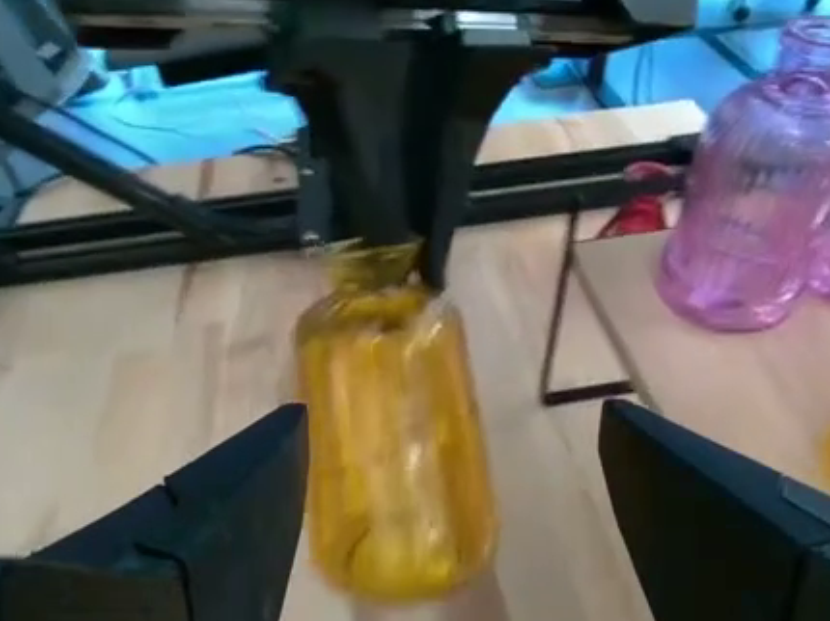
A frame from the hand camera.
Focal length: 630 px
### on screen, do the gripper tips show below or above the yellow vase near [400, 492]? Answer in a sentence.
In the picture, the gripper tips are above the yellow vase near [400, 492].

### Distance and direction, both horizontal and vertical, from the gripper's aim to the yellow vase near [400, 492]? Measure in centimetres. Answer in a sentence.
The move is 1.0 cm left and 6.3 cm down.

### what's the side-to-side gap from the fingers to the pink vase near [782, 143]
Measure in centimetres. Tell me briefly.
Just about 13.6 cm right.

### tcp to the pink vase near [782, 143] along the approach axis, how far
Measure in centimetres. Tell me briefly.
Roughly 15.1 cm ahead of the tips.

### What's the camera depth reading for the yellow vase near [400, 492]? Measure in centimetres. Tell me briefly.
Roughly 19.5 cm.

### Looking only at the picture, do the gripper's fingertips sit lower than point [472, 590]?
No.

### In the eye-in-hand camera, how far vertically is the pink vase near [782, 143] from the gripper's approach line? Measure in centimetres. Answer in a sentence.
Nudge it 3.6 cm up.

